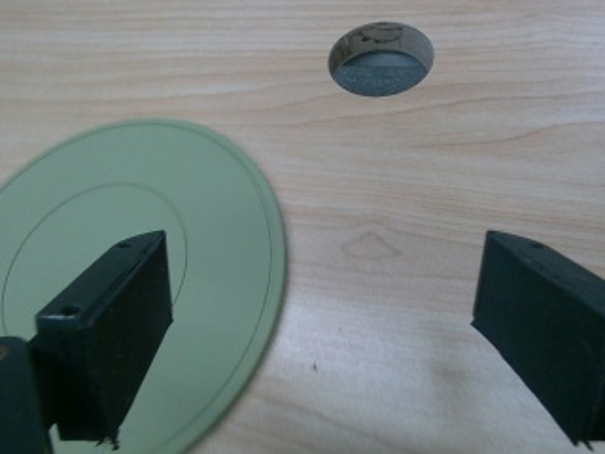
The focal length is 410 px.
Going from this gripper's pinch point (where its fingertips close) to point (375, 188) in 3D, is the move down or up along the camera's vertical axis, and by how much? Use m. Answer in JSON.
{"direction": "up", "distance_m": 0.022}

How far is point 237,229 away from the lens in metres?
0.169

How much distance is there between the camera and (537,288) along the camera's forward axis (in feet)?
0.255

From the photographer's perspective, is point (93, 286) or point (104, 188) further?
point (104, 188)

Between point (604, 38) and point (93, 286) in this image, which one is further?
point (604, 38)

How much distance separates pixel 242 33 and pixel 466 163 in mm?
138

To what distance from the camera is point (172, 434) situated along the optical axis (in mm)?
139

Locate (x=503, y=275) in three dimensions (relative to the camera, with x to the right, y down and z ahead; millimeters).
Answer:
(42, 10, 87)

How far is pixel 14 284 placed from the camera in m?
0.175

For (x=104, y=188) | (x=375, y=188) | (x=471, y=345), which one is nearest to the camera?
(x=471, y=345)

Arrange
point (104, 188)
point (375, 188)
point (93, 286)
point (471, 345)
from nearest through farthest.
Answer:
1. point (93, 286)
2. point (471, 345)
3. point (375, 188)
4. point (104, 188)

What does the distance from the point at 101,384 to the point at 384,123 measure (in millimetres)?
152

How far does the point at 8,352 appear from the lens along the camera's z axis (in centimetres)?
6.0

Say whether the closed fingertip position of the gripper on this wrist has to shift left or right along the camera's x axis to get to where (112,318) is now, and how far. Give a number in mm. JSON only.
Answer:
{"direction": "left", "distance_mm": 37}

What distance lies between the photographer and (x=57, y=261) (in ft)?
0.579

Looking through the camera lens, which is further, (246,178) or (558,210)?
(246,178)

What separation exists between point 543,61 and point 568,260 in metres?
0.137

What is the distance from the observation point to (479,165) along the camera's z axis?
16.5cm

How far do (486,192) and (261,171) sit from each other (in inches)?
3.61

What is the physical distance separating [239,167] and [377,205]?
0.063 meters

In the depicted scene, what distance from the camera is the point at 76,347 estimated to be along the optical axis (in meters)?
0.062

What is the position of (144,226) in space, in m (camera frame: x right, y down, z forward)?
(-0.069, 0.000, 0.178)

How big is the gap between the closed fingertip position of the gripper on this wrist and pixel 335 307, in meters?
0.044

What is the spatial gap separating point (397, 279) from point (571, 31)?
0.140 meters

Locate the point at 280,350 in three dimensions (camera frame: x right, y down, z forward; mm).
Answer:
(-8, 44, 146)

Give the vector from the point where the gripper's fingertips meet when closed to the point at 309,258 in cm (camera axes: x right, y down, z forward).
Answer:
(-0.3, 0.6, 4.7)

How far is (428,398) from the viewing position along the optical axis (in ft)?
0.434
